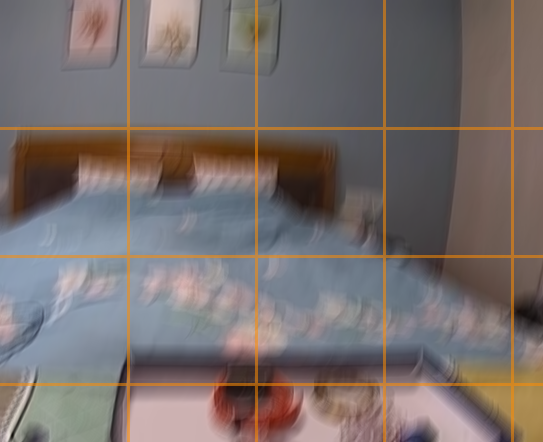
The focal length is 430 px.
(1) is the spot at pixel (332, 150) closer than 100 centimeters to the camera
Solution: nope
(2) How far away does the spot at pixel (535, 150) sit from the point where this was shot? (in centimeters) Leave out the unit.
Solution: 198
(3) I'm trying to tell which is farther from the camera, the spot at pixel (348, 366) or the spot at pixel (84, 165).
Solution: spot at pixel (84, 165)
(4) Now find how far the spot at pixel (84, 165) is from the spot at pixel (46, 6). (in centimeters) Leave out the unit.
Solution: 109
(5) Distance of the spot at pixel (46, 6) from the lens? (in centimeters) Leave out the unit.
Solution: 213
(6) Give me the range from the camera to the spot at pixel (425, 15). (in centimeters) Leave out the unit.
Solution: 257
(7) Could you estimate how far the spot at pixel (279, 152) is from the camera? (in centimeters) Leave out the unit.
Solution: 242
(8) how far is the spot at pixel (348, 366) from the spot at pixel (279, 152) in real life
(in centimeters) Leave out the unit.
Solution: 208
